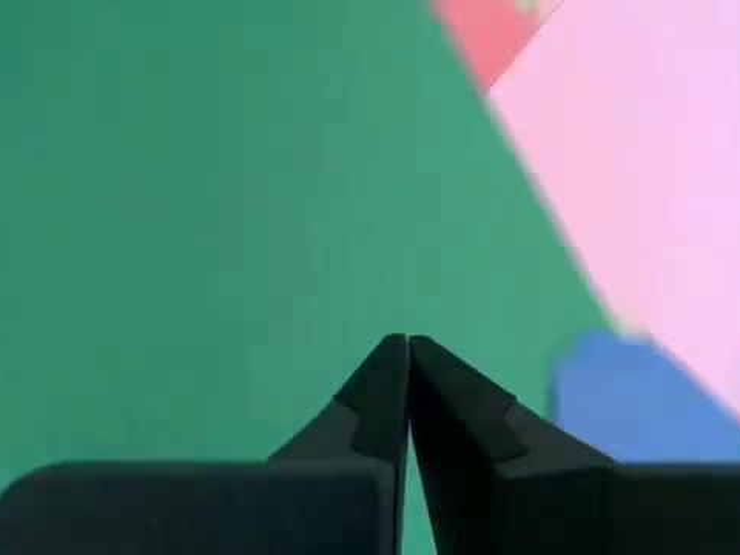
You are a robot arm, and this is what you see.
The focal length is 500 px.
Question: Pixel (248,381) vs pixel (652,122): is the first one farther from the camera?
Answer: no

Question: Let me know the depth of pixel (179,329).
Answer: 17.7 centimetres

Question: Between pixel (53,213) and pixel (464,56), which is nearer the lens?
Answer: pixel (53,213)

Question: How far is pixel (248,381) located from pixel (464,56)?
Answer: 18.0 centimetres

